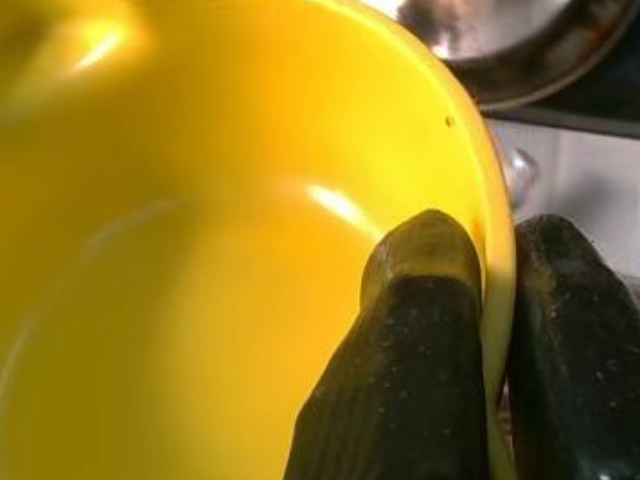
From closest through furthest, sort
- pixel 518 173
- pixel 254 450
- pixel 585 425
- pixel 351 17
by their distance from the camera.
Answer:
pixel 585 425 < pixel 351 17 < pixel 254 450 < pixel 518 173

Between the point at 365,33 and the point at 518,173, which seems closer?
the point at 365,33

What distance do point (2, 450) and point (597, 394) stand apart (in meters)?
0.127

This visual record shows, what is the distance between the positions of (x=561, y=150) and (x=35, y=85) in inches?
20.65

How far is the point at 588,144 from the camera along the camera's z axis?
0.592 metres

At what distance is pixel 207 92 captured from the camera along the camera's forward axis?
5.49 inches

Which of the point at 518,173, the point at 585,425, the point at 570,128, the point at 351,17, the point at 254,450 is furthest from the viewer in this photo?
the point at 570,128

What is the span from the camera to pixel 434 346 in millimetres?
65

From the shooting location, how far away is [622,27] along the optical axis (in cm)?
50.9

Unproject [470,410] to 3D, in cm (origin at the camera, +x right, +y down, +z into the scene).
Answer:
(1.3, 1.4, 6.0)

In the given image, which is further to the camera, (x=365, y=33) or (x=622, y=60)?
(x=622, y=60)

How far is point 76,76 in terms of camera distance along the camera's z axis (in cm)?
14.3

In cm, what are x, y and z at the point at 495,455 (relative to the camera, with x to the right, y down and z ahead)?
(1.7, 2.1, 6.9)

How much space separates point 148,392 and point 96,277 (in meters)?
0.027

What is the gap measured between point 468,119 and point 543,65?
47.8 cm

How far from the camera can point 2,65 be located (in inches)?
5.65

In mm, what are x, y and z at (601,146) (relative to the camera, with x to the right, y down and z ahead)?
(239, -80, 590)

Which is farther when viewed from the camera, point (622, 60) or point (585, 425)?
point (622, 60)

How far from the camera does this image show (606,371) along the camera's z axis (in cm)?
6.1

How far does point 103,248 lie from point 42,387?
30mm

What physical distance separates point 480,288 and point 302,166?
0.231 feet

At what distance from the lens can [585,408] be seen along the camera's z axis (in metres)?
0.059

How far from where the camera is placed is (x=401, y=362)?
0.212 feet
